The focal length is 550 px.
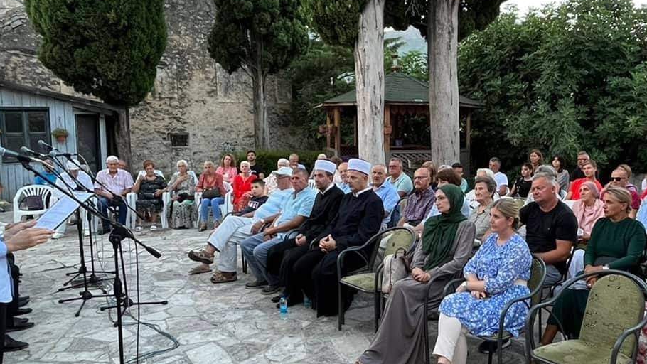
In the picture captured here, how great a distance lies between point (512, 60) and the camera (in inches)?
612

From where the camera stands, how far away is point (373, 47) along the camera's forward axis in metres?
9.95

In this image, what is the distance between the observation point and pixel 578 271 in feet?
15.5

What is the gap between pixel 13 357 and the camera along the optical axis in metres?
4.66

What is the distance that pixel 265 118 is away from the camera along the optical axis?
60.3 feet

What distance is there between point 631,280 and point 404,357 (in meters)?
1.67

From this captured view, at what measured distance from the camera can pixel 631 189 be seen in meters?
7.19

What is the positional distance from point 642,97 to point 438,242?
11195 mm

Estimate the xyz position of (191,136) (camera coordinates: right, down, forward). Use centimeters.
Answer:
(-426, -151, 1901)

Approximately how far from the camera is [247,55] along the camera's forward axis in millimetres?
17395

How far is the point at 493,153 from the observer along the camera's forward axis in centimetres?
1609

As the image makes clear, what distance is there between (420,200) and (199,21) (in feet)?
48.2

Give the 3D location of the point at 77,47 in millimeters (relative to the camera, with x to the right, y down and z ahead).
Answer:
(-5843, -3269, 14162)

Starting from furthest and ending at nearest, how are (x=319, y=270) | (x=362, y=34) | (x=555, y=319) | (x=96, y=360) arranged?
1. (x=362, y=34)
2. (x=319, y=270)
3. (x=96, y=360)
4. (x=555, y=319)

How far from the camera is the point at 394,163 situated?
28.7ft

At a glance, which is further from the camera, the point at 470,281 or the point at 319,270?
the point at 319,270

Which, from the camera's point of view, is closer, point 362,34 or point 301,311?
point 301,311

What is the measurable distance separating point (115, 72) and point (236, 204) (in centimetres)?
638

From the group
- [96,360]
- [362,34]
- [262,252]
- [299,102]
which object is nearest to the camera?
[96,360]

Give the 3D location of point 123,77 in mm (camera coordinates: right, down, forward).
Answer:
(-4886, -2609, 14469)

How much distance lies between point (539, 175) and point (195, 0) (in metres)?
16.7

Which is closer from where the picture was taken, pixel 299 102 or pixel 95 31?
pixel 95 31

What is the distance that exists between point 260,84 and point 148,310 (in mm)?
12791
